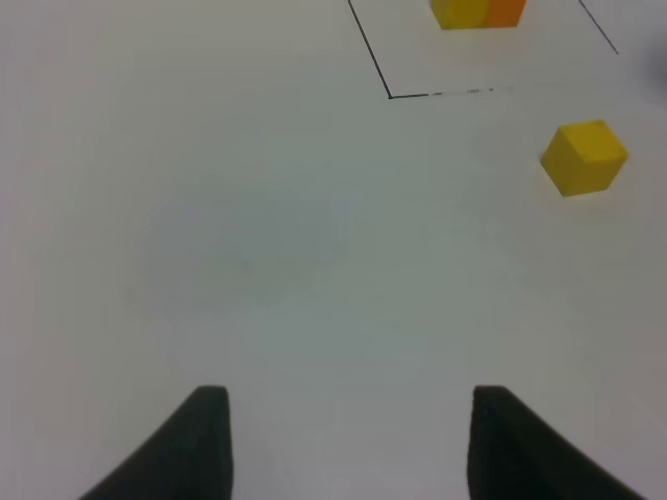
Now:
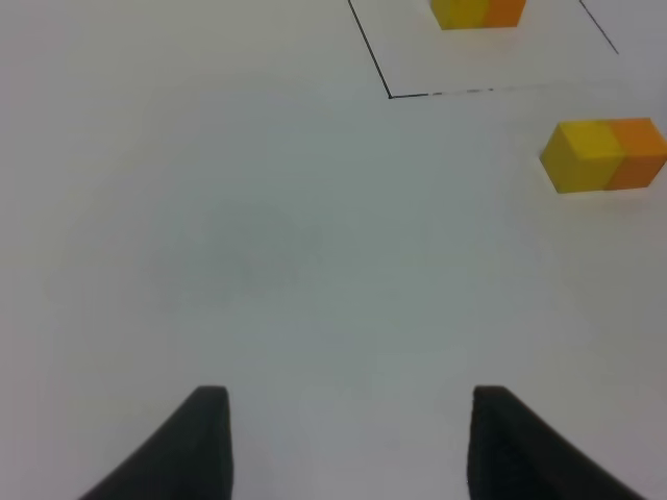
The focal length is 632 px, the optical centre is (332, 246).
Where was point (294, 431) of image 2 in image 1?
[293, 432]
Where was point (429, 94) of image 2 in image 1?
[430, 94]
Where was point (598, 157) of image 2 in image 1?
[598, 158]
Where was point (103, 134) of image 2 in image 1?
[102, 133]
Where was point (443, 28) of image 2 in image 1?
[443, 28]
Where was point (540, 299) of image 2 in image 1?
[540, 300]
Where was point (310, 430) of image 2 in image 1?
[309, 431]
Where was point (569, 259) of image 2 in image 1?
[569, 260]
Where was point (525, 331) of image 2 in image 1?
[525, 332]
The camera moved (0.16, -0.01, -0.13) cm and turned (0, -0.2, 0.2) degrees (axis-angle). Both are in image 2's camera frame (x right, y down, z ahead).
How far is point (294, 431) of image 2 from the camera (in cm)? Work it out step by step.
In image 1: (293, 432)
Lens distortion: small
With the camera's turn undone = (293, 432) rotated by (0, 0.2, -0.2) degrees = (296, 432)
Disparity in x = 296 - 294 = 2 px, too small to triangulate
Estimated depth ≈ 36.2 cm
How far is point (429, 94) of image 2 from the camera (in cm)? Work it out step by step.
In image 1: (430, 94)
Lens distortion: small
With the camera's turn undone = (430, 94) rotated by (0, 0.2, -0.2) degrees = (432, 94)
Disparity in x = 432 - 429 = 3 px, too small to triangulate
Estimated depth ≈ 54.5 cm
